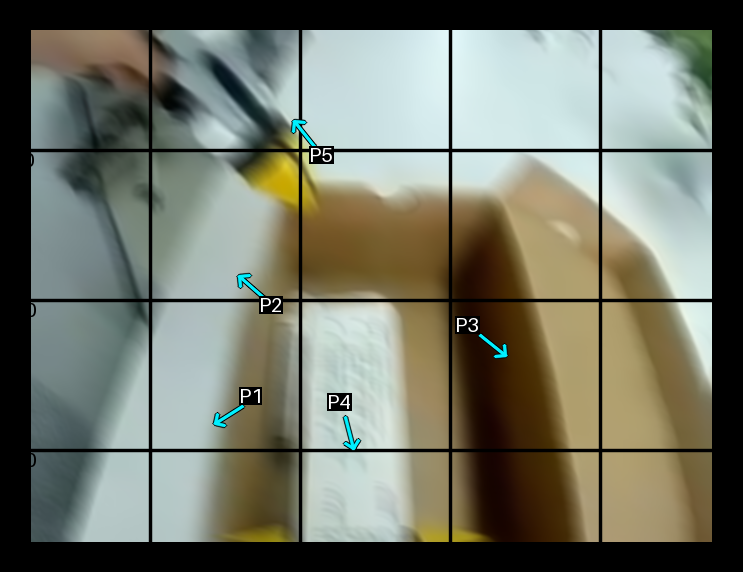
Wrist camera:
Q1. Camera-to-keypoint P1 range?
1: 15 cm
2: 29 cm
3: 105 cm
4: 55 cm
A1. 2

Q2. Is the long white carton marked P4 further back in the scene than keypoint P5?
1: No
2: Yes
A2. 1

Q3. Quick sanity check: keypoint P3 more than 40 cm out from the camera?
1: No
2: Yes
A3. 1

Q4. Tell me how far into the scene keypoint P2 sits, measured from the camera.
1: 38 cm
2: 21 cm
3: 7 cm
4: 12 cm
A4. 1

